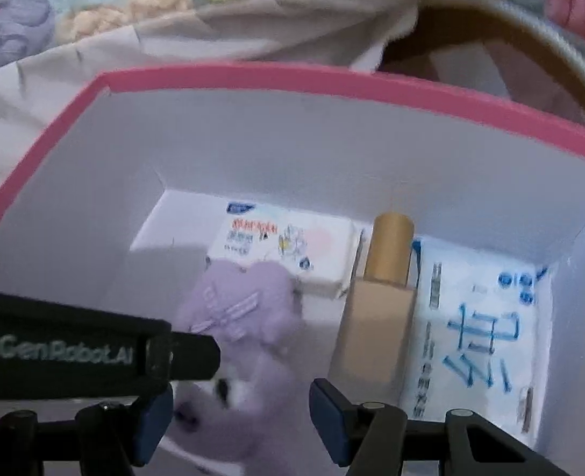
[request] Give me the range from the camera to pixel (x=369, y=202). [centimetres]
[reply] 22.1 cm
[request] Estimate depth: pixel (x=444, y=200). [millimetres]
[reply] 201 mm
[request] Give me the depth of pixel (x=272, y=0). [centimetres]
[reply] 20.9 cm
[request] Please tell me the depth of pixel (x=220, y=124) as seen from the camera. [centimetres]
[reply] 20.9 cm
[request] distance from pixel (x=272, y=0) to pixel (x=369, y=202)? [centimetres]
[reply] 13.0 cm
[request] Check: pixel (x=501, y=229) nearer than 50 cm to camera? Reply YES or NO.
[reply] YES
